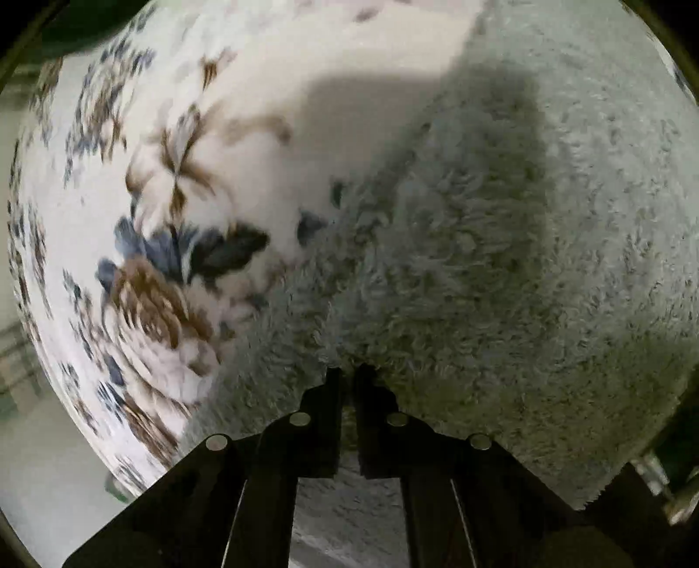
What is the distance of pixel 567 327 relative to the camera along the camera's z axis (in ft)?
0.28

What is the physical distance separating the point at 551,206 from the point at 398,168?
6.7 centimetres

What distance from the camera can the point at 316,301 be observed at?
0.372 feet

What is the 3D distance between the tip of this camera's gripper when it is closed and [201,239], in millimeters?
109

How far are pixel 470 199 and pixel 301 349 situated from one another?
9.5 cm

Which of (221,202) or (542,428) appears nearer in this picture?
(542,428)

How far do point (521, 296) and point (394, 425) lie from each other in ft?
0.23

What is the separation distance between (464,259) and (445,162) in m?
0.04

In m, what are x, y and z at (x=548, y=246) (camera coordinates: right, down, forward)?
(0.080, -0.020, 0.086)

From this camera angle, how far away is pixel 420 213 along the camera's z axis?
9.7 centimetres

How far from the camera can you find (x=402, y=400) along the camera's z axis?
0.352 ft

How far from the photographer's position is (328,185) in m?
0.11

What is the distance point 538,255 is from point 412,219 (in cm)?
5.5

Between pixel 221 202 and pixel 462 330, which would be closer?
pixel 462 330

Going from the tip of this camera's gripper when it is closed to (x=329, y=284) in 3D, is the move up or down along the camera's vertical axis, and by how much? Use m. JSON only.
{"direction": "up", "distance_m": 0.041}

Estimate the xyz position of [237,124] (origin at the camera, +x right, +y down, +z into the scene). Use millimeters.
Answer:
(-59, -88, 109)

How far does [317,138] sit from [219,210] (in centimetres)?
6.4

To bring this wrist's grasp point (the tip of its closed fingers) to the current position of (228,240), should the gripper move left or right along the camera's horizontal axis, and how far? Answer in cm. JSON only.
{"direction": "left", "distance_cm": 6.6}

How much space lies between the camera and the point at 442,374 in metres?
0.10

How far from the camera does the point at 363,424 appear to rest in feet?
0.26

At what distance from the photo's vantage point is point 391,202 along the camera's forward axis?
101mm

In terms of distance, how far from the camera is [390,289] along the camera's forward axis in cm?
10.4

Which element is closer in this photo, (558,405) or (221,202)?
(558,405)

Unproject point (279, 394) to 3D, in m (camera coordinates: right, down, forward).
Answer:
(-0.035, 0.049, 0.121)

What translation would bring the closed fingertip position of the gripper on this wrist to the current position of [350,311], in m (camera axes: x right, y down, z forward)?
(-0.001, -0.030, -0.020)
